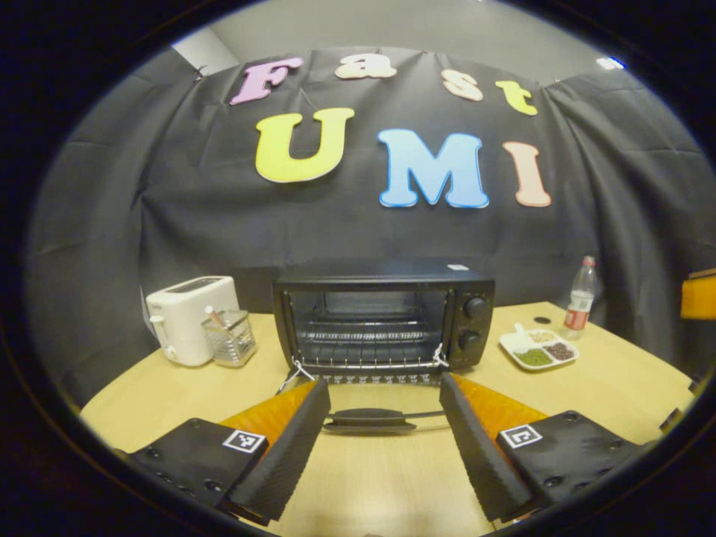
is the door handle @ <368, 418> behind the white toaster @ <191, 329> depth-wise No
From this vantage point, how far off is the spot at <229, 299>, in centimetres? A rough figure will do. 54 cm, roughly.
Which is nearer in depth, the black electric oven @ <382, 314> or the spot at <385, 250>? It's the black electric oven @ <382, 314>.
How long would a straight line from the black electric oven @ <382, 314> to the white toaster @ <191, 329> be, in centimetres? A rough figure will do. Best guess: 45 cm.
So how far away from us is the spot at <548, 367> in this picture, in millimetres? 315 mm from the camera.
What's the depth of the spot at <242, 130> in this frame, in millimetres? Depth: 664 mm.
